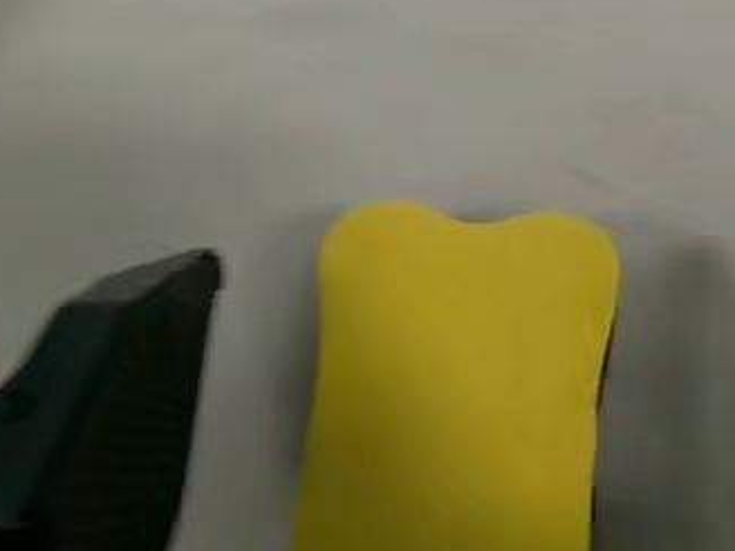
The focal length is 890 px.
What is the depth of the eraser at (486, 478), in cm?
9.2
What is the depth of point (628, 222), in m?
0.119
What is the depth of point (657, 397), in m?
0.108
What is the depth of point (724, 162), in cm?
12.2
